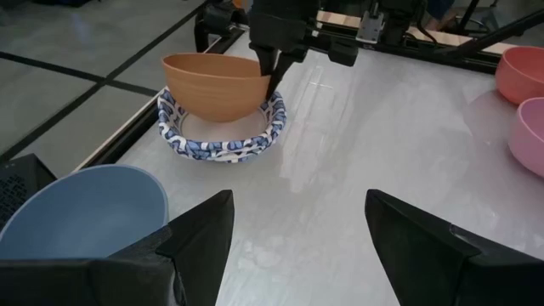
Tell me if the orange bowl at (218, 85) would slide into a 21 cm opening without touching the sides.
[1] No [2] Yes
=> 2
Next: the patterned bowl at (229, 151) or the red bowl at (524, 79), which is closer to the camera?
[1] the red bowl [2] the patterned bowl
=> 2
Of the two, the pink bowl at (525, 143) and the blue bowl at (100, 208), which one is farther back?
[1] the pink bowl [2] the blue bowl
=> 1
what is distance of the orange bowl at (218, 85) to the camera
[1] 34.3 cm [2] 20.4 cm
=> 1
